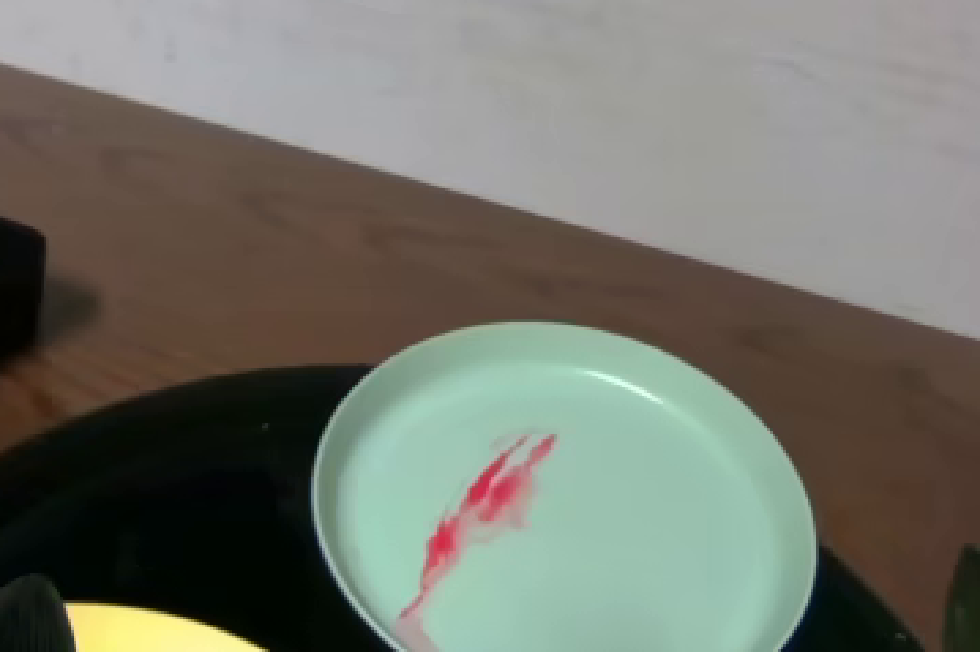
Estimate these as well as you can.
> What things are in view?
In view are a mint green plate with a red smear, part of a yellow object, a large black round object, a dark object at the left, a brown wooden surface, a pale wall and dark gripper tips at the edges.
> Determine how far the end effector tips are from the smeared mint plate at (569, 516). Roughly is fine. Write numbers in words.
twenty-five centimetres
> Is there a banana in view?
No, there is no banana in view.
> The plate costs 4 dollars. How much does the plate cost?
The plate costs 4 dollars.
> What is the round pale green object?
It is a plate with a red smear on it.
